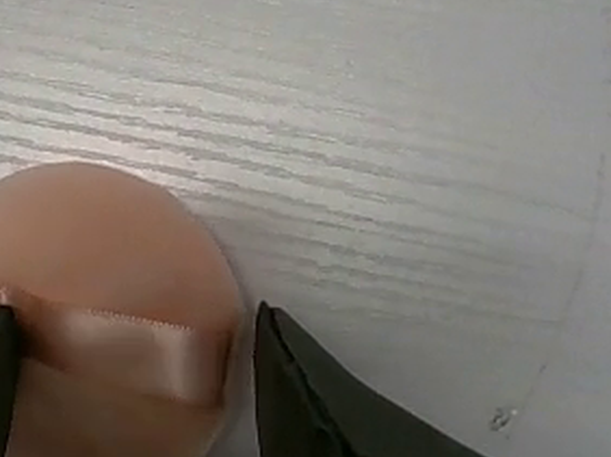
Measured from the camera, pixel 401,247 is 156 mm away.
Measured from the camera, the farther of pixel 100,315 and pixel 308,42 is pixel 308,42.
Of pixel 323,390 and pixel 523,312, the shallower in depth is pixel 323,390.
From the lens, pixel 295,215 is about 153 mm away.
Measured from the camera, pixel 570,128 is 160 mm away.
